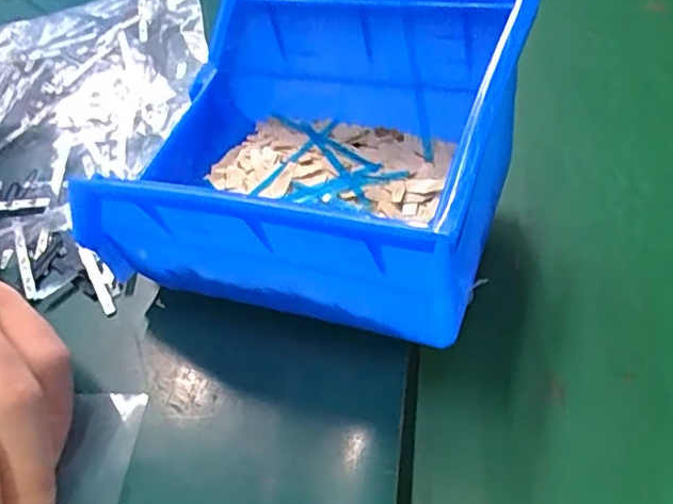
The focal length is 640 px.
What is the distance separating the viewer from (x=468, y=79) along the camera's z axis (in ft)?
0.767

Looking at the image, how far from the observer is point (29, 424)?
18.7 cm

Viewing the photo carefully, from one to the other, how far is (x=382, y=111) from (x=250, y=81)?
0.200 ft

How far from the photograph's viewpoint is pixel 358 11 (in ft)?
0.751

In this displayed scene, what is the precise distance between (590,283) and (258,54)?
6.28 inches

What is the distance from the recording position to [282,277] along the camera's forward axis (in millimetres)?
209

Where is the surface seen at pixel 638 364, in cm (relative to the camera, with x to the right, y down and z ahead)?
(10.4, 3.9, 21.5)

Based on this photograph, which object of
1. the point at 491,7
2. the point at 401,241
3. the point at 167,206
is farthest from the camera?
the point at 491,7

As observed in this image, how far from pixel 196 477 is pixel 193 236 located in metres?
0.084

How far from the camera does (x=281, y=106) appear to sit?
10.79 inches

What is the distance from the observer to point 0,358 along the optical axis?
0.624 feet

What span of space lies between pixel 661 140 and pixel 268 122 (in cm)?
17.0

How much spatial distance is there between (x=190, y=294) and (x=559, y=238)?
5.80 inches

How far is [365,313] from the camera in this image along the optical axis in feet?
0.683

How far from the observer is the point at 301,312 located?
0.744 ft

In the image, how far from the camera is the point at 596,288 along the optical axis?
0.236 metres

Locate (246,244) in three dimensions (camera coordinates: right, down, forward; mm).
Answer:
(-28, -2, 197)

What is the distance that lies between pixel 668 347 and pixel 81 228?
20.6cm

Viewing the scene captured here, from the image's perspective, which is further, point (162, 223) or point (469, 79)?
point (469, 79)

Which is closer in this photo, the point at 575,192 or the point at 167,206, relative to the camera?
the point at 167,206

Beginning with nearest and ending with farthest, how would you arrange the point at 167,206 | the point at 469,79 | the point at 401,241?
1. the point at 401,241
2. the point at 167,206
3. the point at 469,79

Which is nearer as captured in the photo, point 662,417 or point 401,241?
point 401,241

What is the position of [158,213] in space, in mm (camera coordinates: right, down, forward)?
(-55, -12, 199)
